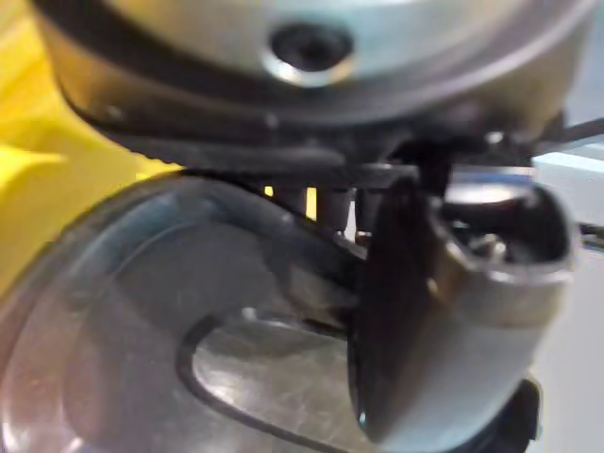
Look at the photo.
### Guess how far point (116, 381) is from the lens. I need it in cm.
I'd say 9.7 cm.

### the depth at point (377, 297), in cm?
Looks like 6.3 cm.

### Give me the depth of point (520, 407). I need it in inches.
It's roughly 3.3 in from the lens.

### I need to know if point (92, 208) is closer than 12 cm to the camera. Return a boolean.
true

